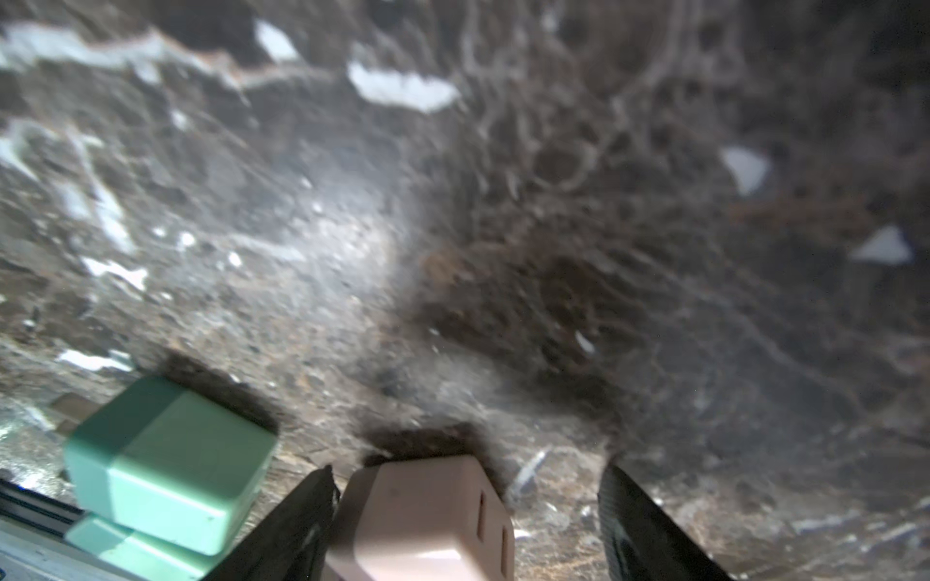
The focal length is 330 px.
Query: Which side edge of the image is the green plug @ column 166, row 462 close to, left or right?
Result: left
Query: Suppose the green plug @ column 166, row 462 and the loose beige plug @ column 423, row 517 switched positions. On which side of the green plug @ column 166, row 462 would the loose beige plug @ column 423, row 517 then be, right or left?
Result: left
